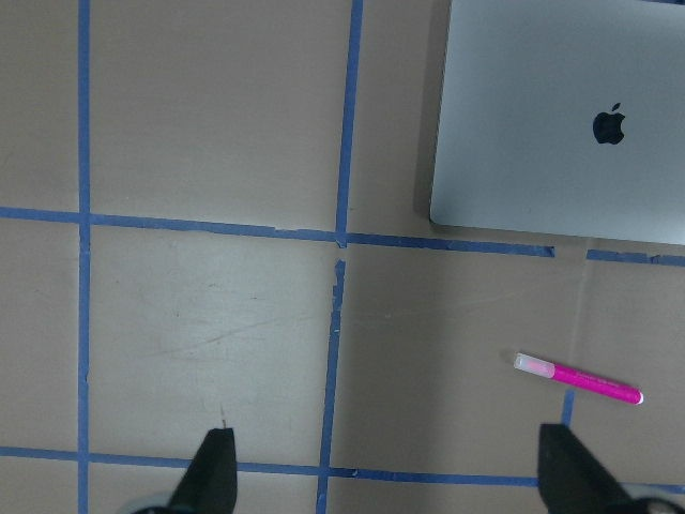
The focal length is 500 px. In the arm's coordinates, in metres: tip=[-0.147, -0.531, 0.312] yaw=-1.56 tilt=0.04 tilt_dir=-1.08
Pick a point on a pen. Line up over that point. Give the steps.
Pen: at (578, 378)
Spot straight below the gripper: (349, 286)
Gap right in the picture ≈ 0.223 m
Gap up in the picture ≈ -0.095 m
Picture right, in the arm's axes = (cos(yaw), sin(yaw)) = (cos(-1.56), sin(-1.56)) = (0.011, -1.000)
Picture up, in the arm's axes = (-sin(yaw), cos(yaw)) = (1.000, 0.011)
Move = gap right × picture right + gap up × picture up = 0.223 × (0.011, -1.000) + (-0.095) × (1.000, 0.011) = (-0.093, -0.224) m
New position = tip + move = (-0.147, -0.531) + (-0.093, -0.224) = (-0.240, -0.755) m
Distance to move = √((-0.093)² + (-0.224)²) = 0.243 m
Already lined up (within 0.02 m)? 0.243 ≥ 0.02, so no
